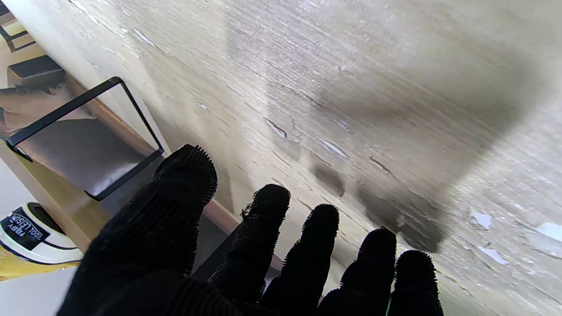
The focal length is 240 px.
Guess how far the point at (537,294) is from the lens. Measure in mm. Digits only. 106
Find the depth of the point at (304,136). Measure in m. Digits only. 0.14
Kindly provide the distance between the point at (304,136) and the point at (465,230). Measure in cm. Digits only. 9
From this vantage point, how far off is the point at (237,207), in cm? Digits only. 42
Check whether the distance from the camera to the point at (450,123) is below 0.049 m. nope
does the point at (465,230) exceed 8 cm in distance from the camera yep
